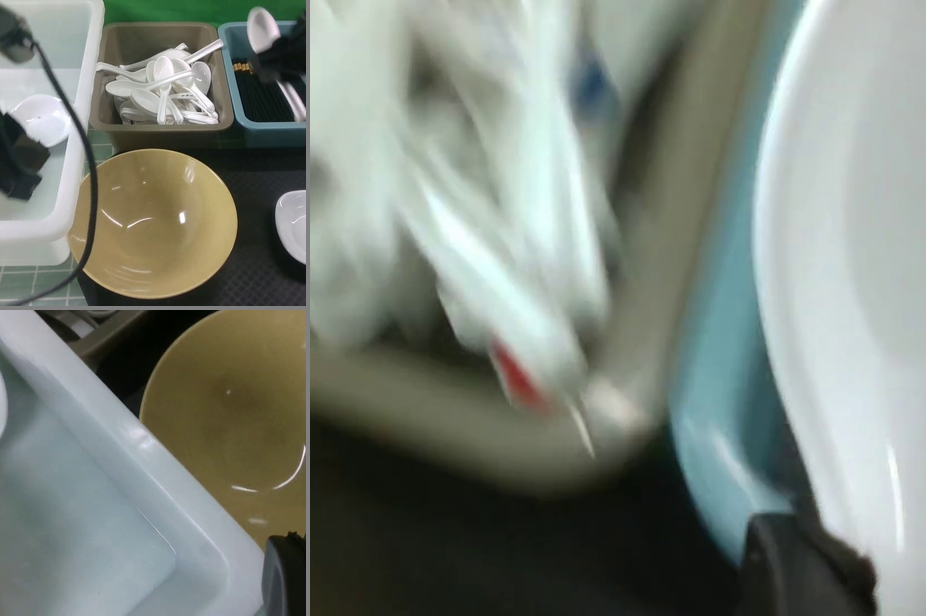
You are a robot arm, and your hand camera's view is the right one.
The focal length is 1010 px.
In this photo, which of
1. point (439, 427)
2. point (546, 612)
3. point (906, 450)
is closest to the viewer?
point (906, 450)

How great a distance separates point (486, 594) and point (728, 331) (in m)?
0.13

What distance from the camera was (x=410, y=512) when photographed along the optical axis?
0.32 m

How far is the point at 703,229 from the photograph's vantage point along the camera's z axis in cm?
25.4

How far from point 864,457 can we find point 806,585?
2.6cm

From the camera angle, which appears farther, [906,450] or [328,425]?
[328,425]

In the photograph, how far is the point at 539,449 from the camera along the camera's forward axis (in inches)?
9.50

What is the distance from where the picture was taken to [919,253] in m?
0.13

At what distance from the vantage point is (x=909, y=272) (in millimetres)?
127

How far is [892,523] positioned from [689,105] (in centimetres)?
17.2

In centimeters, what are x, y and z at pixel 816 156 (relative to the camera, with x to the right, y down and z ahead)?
(2.4, -1.9, 12.9)

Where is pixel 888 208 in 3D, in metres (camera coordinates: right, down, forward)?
(0.033, -0.012, 0.128)

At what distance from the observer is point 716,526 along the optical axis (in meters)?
0.24

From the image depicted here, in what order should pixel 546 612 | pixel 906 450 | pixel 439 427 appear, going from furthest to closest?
pixel 546 612, pixel 439 427, pixel 906 450

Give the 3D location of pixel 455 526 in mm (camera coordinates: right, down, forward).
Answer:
(-52, 70, 319)

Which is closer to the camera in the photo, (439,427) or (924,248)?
(924,248)

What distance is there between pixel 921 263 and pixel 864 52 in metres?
0.03

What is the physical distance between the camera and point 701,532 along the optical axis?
31.3cm

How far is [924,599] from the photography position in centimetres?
10.6

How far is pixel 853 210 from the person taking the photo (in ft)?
0.42

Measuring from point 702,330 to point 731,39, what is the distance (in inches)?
3.09

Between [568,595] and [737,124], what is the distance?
15.3 cm

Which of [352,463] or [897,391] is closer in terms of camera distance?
[897,391]
